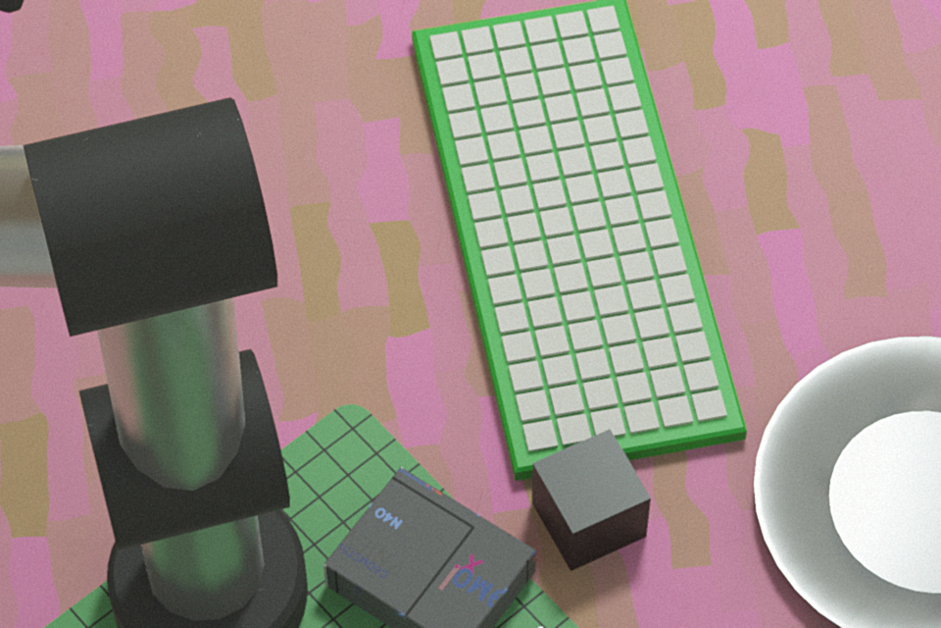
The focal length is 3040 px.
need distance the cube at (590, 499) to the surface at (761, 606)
0.4ft

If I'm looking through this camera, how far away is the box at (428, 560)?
5.3ft

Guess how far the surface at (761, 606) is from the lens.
5.3ft

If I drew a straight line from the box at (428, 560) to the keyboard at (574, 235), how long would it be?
0.7ft

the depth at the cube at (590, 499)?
5.3ft

